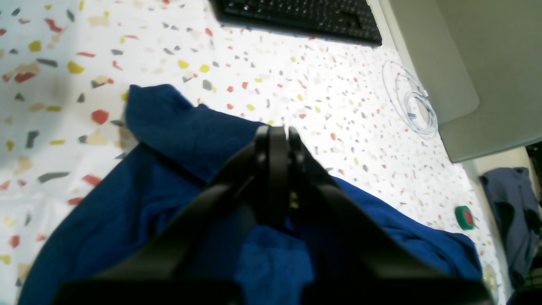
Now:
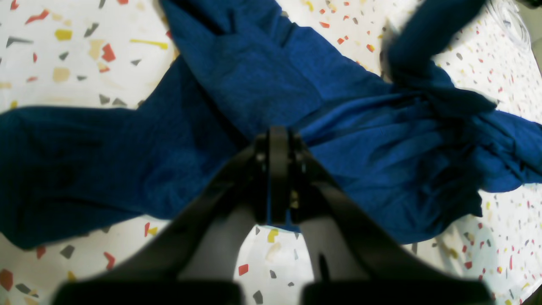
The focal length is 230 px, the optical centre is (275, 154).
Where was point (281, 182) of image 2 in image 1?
on the gripper
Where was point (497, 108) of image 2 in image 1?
[405, 208]
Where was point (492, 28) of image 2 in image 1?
[397, 126]
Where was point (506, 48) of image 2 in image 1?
[409, 142]
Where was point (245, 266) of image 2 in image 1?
out of view
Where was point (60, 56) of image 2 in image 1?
out of view
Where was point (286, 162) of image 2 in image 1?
on the gripper
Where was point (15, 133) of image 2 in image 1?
out of view
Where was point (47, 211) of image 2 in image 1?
out of view
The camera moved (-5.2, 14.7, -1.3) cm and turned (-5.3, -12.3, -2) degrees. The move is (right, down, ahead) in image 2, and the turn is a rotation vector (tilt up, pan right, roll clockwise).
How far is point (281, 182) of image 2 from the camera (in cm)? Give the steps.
In image 1: it moves with the camera, so can't triangulate
Estimated depth ≈ 9.3 cm
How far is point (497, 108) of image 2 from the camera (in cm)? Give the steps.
In image 1: (405, 208)
Lens distortion: small
With the camera's turn undone = (405, 208) rotated by (5.3, 12.3, 2) degrees = (475, 199)
Parallax in y = 199 - 108 = 91 px
Pixels from centre = 199 - 154 = 45 px
Depth = (focal length × move down - pixels from centre × move ahead) / parallax = (230 × 14.7 - 45 × (-1.3)) / 91 = (3381 - (-58.5)) / 91 = 3439.5 / 91 = 37.8 cm
